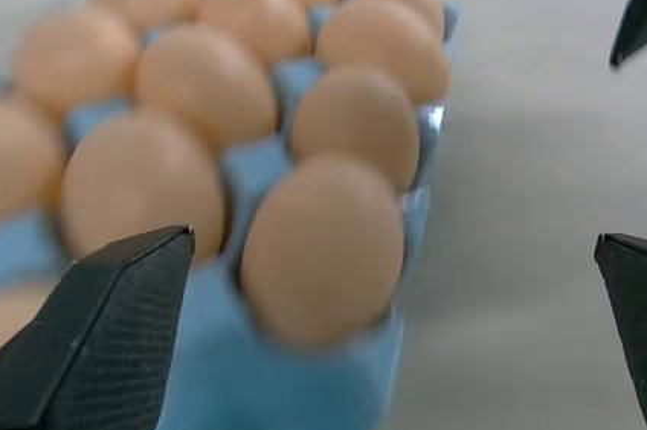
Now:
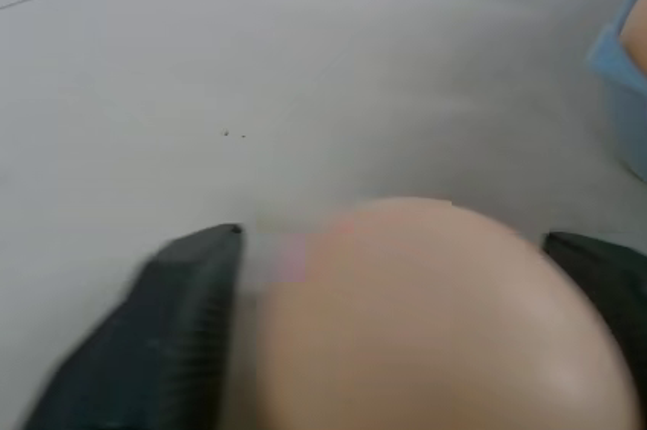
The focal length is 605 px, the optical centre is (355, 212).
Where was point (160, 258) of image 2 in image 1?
on the gripper
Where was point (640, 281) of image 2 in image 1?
on the gripper
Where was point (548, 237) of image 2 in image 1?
on the gripper
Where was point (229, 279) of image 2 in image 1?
on the gripper
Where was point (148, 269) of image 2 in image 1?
on the gripper
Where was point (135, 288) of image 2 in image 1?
on the gripper
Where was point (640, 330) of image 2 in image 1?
on the gripper
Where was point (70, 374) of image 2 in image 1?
on the gripper
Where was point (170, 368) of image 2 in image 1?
on the gripper
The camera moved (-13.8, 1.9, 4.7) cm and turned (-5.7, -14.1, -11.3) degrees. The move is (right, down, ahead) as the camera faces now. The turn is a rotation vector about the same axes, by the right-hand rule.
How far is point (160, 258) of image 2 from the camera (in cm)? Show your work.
Match in image 1: it moves with the camera, so can't triangulate
Estimated depth ≈ 8.0 cm
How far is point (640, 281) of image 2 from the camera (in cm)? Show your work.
Match in image 1: it moves with the camera, so can't triangulate
Estimated depth ≈ 7.6 cm
